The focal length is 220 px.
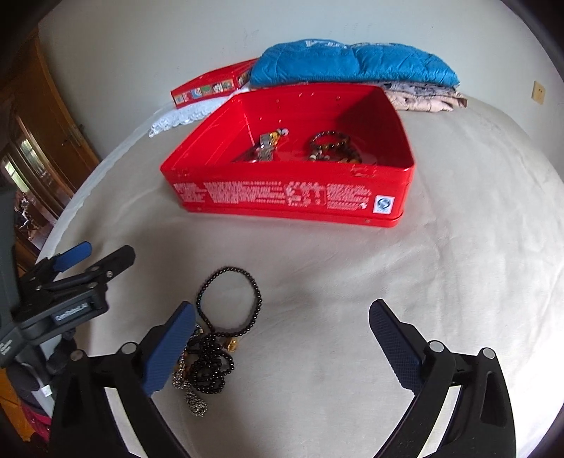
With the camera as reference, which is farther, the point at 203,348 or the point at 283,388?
the point at 203,348

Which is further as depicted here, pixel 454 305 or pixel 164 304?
pixel 164 304

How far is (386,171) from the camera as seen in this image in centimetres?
13.7

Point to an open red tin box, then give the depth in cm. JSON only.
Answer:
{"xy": [289, 197], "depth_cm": 18.7}

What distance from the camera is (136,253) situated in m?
0.227

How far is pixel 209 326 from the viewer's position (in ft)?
0.527

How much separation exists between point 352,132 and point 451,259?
0.232 meters

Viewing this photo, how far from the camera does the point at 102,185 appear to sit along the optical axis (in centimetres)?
40.1

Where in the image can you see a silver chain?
[196, 400]

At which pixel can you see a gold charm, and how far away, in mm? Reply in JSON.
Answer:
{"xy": [233, 344], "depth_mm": 147}

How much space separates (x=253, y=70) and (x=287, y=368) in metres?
0.544

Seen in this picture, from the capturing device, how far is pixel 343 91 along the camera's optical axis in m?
0.274

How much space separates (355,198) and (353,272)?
2.34 inches

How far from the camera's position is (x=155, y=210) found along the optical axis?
0.267m

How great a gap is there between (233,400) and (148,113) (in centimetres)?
117.2

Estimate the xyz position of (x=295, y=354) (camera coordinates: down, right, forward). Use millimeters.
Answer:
(82, 10, 139)

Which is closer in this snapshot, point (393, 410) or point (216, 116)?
point (393, 410)

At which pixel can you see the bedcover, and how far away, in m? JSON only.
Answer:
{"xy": [441, 282], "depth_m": 0.143}

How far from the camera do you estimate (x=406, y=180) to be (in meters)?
0.138

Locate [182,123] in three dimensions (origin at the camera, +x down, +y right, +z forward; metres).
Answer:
(-0.304, -0.262, 0.464)

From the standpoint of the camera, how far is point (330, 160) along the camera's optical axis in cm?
24.9
